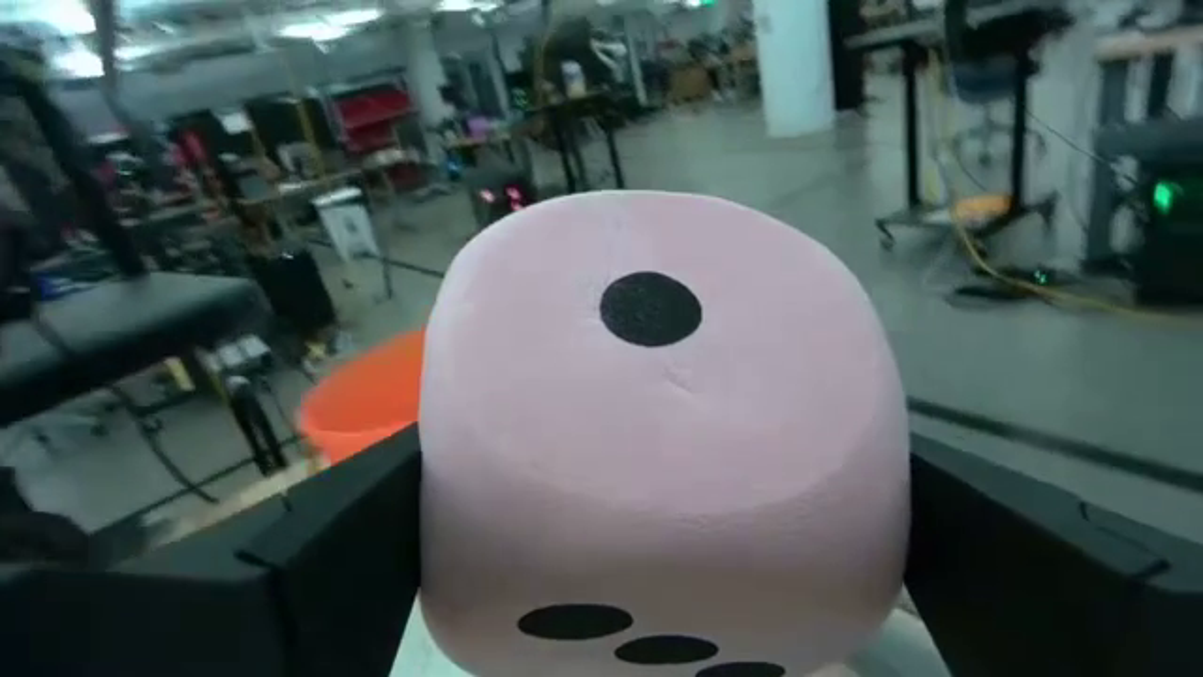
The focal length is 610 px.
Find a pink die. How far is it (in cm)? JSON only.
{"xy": [666, 491], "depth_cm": 7.4}
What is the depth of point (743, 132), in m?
5.593
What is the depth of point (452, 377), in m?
0.081
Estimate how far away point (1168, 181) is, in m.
2.003
